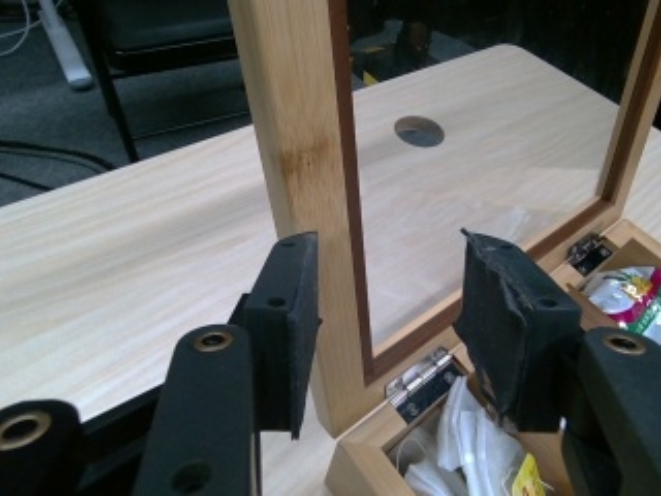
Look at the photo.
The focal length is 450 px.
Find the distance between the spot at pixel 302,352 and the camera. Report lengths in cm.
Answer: approximately 8.3 centimetres
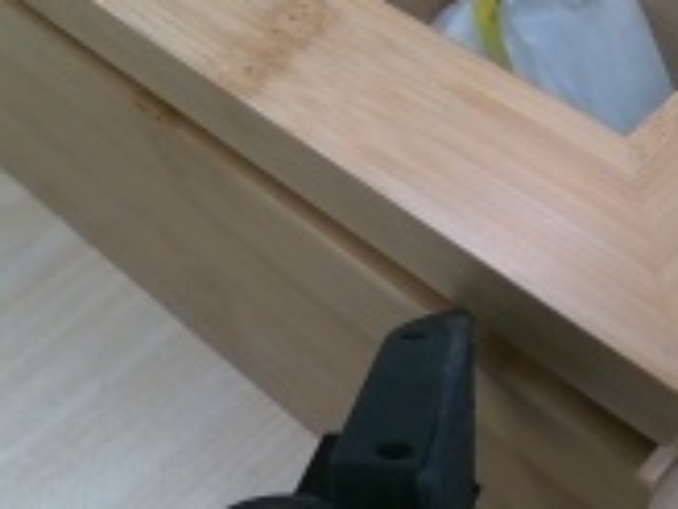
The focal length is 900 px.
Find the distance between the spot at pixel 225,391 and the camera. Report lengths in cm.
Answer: approximately 19.3 centimetres
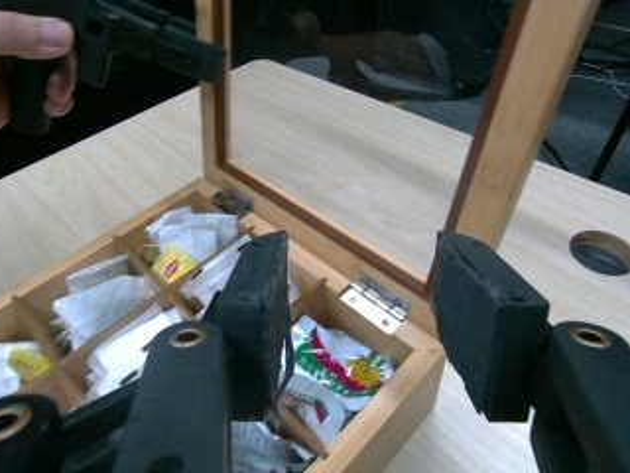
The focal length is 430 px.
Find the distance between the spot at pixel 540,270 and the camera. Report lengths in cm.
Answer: approximately 33.7 centimetres
